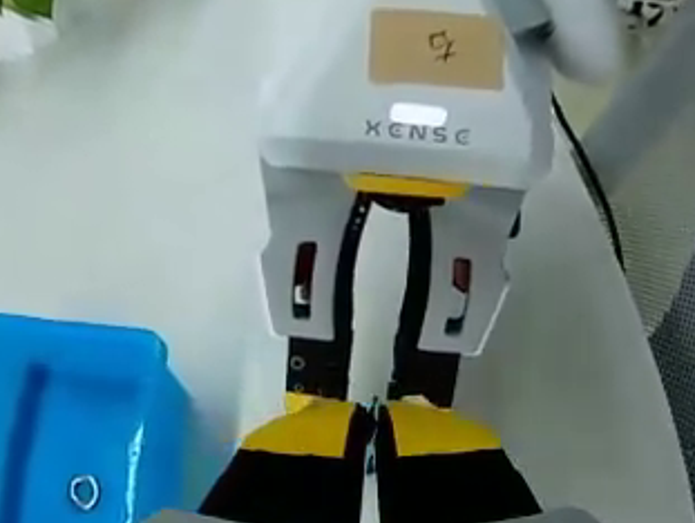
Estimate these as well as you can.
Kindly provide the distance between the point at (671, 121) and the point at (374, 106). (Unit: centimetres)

about 29.0 cm

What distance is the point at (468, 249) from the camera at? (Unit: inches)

about 5.9 in

